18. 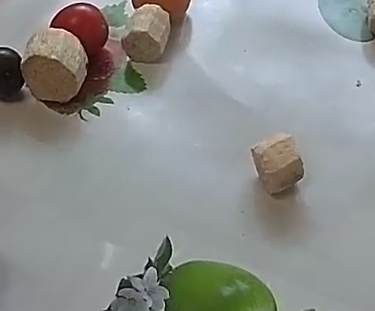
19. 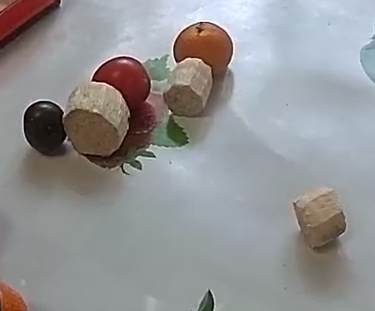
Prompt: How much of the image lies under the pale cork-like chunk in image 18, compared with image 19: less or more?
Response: more

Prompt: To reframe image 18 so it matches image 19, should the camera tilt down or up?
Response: up

